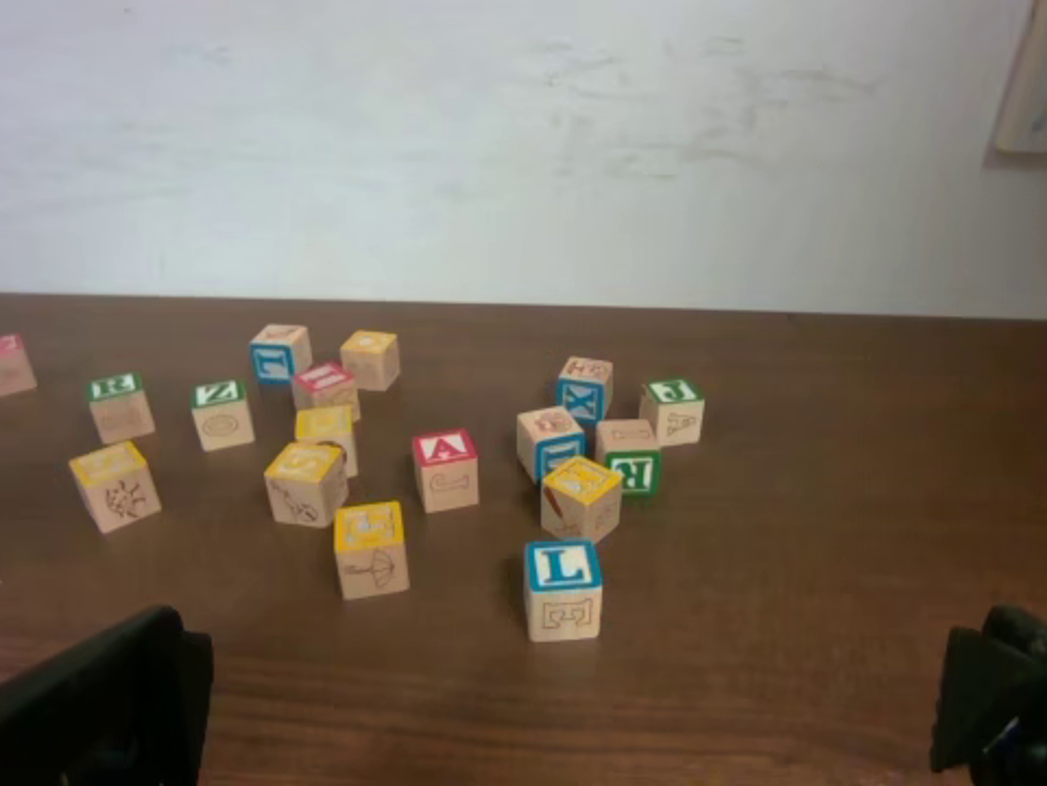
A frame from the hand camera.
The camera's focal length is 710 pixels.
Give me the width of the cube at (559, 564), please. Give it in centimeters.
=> ~3.1 centimeters
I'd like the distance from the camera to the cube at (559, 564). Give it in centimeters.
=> ~30.1 centimeters
